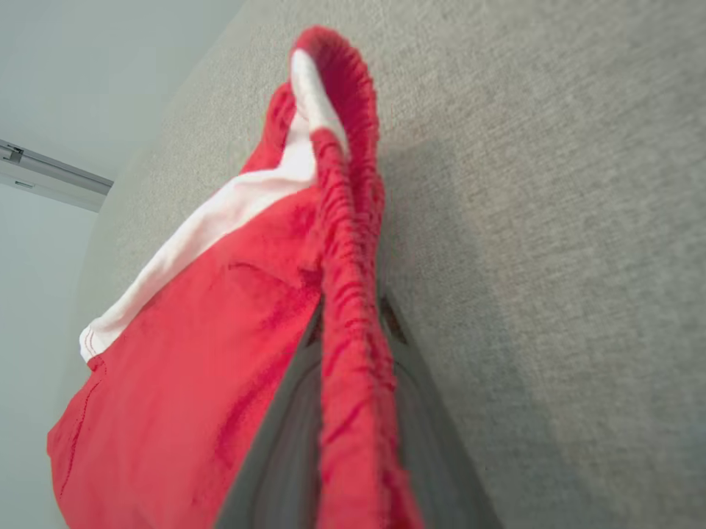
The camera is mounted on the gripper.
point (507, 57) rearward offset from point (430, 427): 5.1 cm.
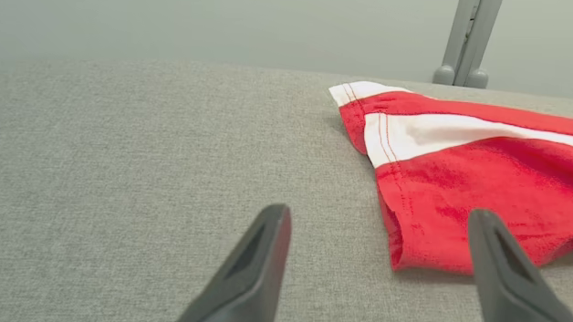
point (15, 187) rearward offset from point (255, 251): 21.0 cm.
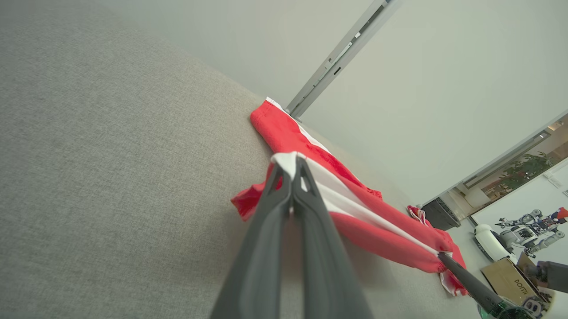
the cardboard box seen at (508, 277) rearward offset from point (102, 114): 161.1 cm.
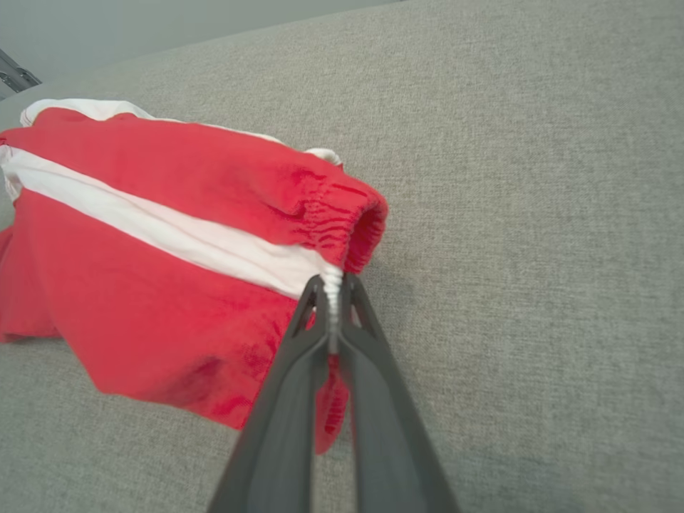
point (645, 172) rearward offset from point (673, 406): 3.4 cm.
